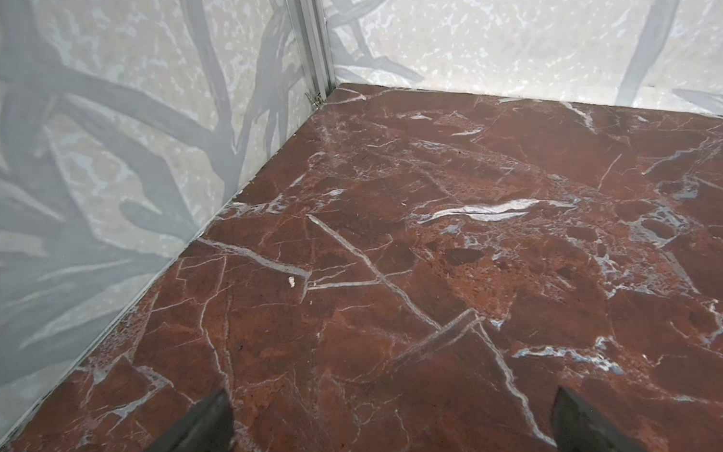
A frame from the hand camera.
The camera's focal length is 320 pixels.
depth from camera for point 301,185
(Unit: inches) Around 11.9in.
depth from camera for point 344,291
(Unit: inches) Around 8.7in.
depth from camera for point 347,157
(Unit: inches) Around 12.7in.
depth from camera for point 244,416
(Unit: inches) Around 7.0in.
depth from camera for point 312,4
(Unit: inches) Around 16.0in.
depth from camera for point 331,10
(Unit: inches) Around 16.7in.
